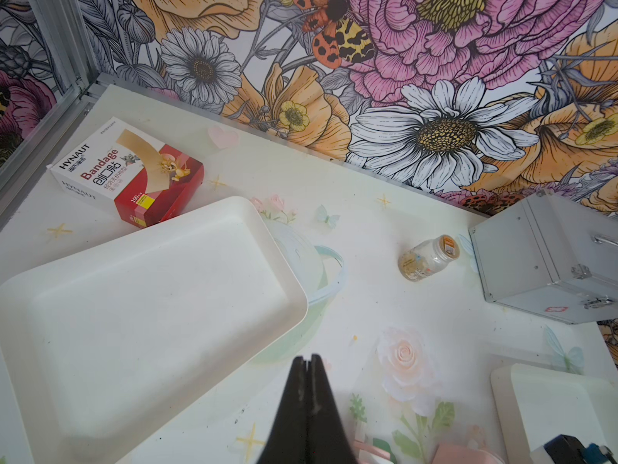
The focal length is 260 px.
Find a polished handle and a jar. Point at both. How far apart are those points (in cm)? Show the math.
Polished handle: pixel (599, 239), depth ≈ 44.7 cm
Jar: pixel (419, 263), depth ≈ 44.0 cm
Offset across the image ≈ 31.7 cm
Depth offset = 44.7 - 44.0 = 0.7 cm
Distance = √(offset across the image² + depth offset²) = √(31.7² + 0.7²) = 31.7 cm
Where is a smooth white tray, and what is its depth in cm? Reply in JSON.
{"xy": [547, 403], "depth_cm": 45.8}
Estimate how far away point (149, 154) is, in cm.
34.9
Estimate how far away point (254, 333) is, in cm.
33.6
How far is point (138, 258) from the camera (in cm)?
32.6
